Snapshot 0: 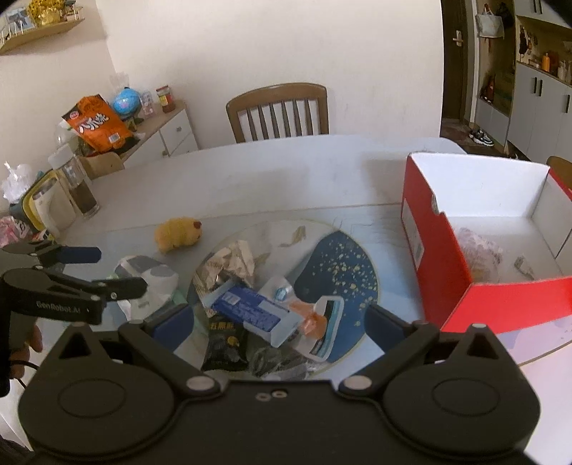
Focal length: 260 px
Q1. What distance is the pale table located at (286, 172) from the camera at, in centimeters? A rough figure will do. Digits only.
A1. 52

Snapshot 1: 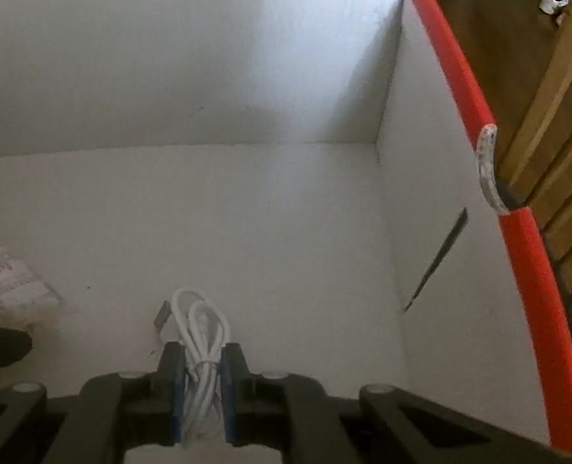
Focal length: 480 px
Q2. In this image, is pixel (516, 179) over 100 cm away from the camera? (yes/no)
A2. No.

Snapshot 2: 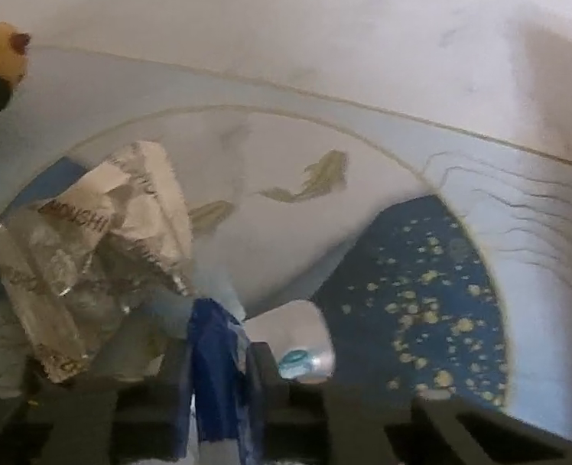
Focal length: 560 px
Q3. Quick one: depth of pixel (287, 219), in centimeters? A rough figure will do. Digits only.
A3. 27

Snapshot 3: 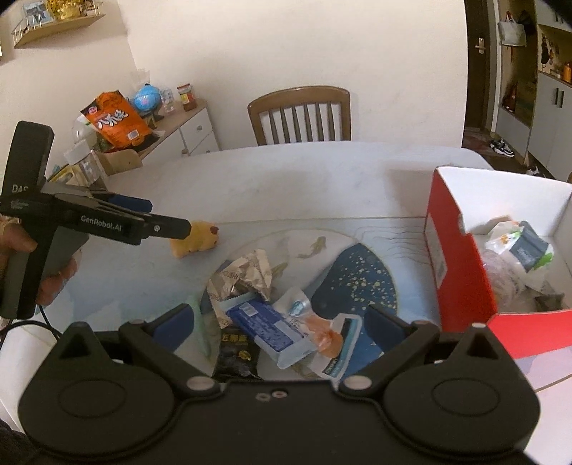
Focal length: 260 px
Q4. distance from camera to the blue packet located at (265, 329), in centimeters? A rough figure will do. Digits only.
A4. 25

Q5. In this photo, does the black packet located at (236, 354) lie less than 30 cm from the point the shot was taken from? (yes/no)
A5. Yes.

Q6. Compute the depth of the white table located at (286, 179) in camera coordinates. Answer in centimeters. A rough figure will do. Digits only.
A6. 52

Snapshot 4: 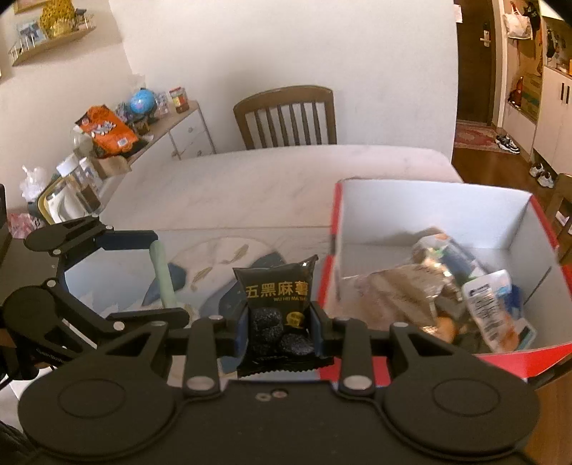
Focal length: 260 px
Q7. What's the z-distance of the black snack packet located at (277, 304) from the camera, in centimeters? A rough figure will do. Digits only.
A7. 13

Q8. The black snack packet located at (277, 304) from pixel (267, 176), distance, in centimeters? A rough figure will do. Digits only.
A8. 47

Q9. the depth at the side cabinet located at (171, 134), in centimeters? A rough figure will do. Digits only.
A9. 104

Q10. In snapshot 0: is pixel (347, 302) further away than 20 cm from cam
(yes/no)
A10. Yes.

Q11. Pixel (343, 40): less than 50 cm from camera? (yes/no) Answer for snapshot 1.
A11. Yes.

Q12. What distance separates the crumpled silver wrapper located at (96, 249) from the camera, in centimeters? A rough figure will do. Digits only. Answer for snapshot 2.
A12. 20

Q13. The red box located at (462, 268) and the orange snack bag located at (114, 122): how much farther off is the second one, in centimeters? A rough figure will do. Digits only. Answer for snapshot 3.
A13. 47

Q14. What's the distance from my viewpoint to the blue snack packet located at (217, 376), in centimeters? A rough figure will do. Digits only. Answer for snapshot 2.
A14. 13

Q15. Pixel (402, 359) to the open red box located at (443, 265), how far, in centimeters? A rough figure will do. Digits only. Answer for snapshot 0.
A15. 19

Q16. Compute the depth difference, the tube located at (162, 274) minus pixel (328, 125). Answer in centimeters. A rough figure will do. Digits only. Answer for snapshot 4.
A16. -93

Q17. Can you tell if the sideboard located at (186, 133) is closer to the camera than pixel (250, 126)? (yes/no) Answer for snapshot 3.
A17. Yes.

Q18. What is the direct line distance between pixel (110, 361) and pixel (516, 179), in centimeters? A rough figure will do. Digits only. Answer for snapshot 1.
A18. 69

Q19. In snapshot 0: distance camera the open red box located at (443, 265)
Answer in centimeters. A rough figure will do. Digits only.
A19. 21

